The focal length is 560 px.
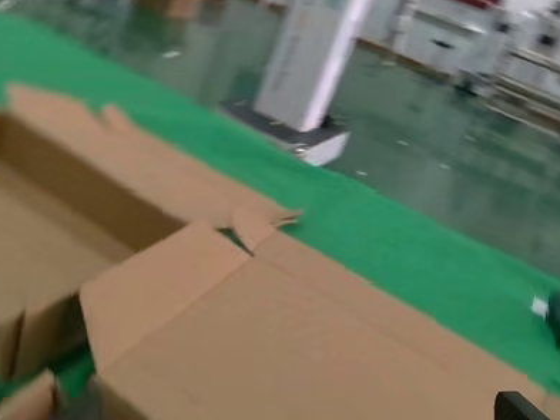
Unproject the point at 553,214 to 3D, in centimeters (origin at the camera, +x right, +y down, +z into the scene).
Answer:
(189.3, 2.6, 394.2)

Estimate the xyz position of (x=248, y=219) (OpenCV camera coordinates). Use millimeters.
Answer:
(-27, 8, 485)

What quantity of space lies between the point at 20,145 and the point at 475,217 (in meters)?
3.207

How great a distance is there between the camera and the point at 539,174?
470.9cm

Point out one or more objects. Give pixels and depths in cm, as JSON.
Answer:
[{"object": "lid", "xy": [311, 383], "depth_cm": 35.8}]

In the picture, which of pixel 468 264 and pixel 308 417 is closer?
pixel 308 417

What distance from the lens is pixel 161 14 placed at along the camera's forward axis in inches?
205.82

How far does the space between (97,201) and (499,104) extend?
640.5 centimetres

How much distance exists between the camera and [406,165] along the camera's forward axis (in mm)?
3801

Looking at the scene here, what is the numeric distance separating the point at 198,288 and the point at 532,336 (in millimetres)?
402

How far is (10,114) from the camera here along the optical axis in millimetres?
523

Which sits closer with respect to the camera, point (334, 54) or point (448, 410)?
point (448, 410)

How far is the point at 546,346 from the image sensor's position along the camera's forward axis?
1.976 ft

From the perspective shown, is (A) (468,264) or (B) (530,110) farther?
(B) (530,110)

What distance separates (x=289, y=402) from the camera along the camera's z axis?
1.112 ft

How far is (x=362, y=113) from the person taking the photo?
14.886 ft

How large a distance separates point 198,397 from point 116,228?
22.6 cm

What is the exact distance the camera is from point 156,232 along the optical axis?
0.484 meters
